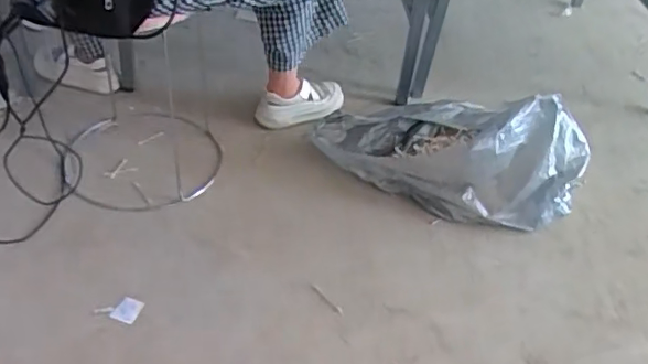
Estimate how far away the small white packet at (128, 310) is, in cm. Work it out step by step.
Opposite edges: (133, 298), (119, 321)
Real size ≈ 4.9 cm
Apparent size = √((133 − 119)² + (321 − 298)²) = 27 px
Focal length ≈ 620 px
Distance from the camera = focal length × real size / apparent size = 620 × 4.9 / 27 = 112.5 cm
